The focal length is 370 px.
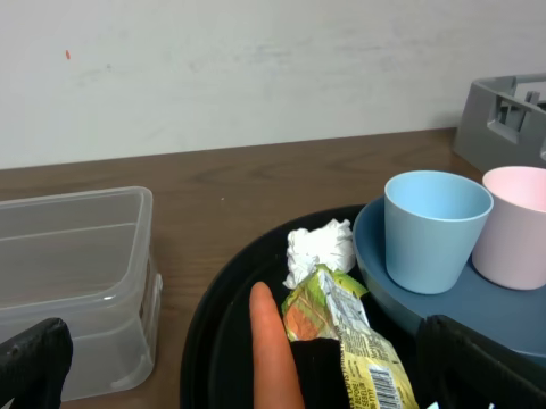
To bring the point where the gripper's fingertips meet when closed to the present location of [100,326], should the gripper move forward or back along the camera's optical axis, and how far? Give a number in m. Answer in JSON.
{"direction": "forward", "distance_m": 0.119}

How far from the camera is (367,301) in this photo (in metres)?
0.306

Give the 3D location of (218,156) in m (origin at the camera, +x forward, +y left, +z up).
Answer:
(0.593, 0.088, 0.078)

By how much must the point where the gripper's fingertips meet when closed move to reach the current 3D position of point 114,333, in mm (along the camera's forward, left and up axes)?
(126, 90, -46)

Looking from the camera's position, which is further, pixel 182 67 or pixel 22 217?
pixel 182 67

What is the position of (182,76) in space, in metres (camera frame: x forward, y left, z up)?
(0.547, 0.137, 0.192)

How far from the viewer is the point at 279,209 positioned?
45.1 centimetres

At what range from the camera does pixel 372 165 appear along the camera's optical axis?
0.546 meters

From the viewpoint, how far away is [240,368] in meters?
0.263

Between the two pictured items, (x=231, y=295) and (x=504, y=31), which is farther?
(x=504, y=31)

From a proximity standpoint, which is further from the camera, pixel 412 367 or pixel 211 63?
pixel 211 63

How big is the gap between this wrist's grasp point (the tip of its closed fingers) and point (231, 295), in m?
0.233

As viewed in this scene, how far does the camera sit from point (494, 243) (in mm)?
305

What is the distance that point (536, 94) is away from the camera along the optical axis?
551mm

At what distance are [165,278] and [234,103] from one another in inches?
12.88

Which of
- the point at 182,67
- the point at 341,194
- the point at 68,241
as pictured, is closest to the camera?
the point at 68,241

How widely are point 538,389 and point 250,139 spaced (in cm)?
57.2

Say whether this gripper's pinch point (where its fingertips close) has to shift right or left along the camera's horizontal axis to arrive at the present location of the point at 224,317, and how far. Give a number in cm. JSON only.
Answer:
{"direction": "left", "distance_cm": 3.2}

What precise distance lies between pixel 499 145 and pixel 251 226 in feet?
1.072

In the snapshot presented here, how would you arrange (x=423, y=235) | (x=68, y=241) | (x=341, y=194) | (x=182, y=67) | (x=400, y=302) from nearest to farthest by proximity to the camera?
(x=400, y=302)
(x=423, y=235)
(x=68, y=241)
(x=341, y=194)
(x=182, y=67)

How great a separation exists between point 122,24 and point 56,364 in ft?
1.739

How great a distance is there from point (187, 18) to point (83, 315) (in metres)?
0.448

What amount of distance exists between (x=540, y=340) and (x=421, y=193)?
13.4 cm

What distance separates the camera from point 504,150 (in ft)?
1.550

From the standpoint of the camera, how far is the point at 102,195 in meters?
0.295

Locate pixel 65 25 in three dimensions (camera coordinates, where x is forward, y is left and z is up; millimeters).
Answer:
(487, 287, 248)

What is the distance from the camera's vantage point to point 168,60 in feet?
1.745
